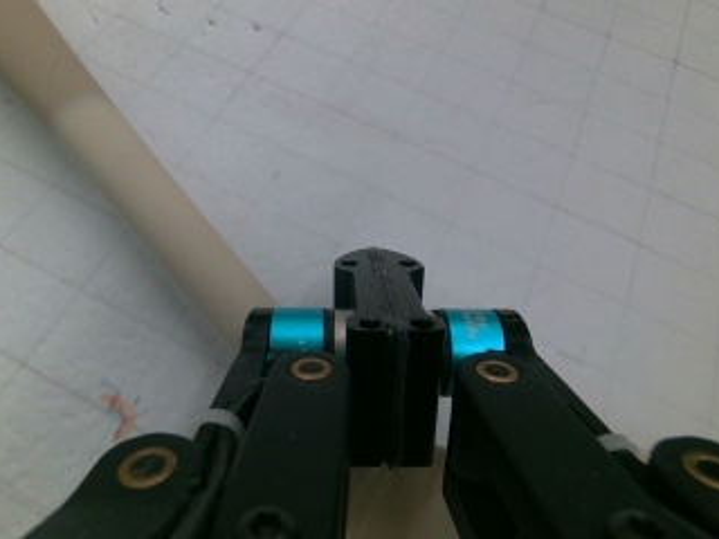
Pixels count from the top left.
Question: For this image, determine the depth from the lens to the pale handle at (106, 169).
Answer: The camera is 113 mm from the pale handle at (106, 169).

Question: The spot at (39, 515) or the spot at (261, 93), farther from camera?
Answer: Looks like the spot at (261, 93).

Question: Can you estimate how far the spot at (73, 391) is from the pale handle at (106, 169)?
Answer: I get 52 mm.

